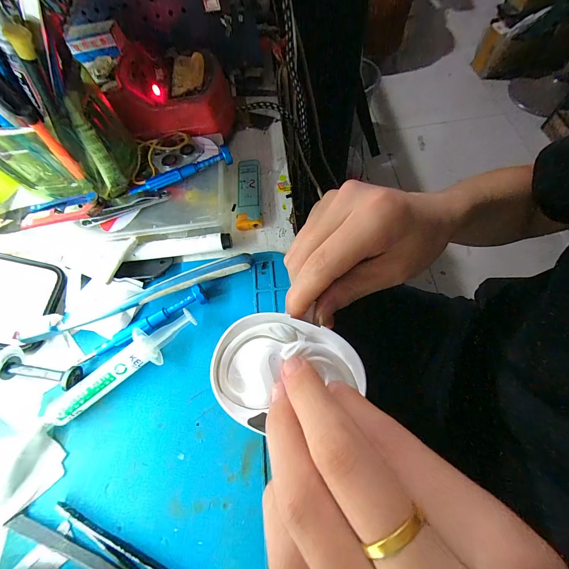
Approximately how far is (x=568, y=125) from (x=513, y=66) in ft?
1.48

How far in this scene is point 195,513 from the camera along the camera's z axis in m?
0.18

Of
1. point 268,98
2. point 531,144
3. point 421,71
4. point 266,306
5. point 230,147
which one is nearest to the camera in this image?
point 266,306

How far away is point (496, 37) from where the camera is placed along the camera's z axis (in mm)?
1492

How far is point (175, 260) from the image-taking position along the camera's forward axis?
0.25 m

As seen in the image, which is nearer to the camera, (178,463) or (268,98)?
(178,463)

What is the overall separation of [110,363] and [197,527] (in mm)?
119

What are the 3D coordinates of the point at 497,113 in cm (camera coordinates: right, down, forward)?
(113.1, -90.6, 150.6)

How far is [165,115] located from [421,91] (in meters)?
1.89

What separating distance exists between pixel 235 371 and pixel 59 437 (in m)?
0.15

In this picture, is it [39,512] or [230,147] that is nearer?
[39,512]

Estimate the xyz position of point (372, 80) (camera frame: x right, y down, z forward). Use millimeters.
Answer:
(375, -869, 1212)

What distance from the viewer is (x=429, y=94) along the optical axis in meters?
1.60

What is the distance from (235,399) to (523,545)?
12.2 cm

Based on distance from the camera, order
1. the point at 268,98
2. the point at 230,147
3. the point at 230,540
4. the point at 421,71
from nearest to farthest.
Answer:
1. the point at 230,540
2. the point at 230,147
3. the point at 268,98
4. the point at 421,71

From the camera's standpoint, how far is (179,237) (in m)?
0.24

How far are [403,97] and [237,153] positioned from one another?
5.776 feet

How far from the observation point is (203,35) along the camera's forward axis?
0.29m

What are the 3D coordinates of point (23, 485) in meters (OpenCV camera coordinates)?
(-0.168, 0.129, 0.183)

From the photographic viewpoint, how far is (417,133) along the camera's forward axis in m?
1.50

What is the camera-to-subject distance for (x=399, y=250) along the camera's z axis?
17.6 cm

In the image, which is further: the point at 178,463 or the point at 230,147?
the point at 230,147

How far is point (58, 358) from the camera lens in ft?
0.74
